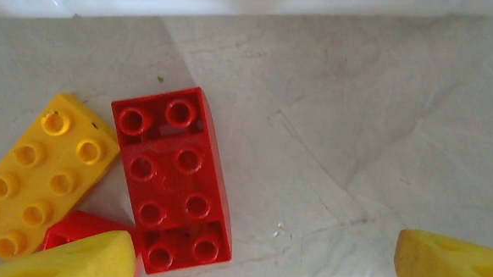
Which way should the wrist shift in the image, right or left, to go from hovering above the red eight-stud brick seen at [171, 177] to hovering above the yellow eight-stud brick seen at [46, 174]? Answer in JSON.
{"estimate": "left"}
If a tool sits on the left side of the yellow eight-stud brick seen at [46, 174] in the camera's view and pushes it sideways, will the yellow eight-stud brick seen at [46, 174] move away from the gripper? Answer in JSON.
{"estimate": "no"}
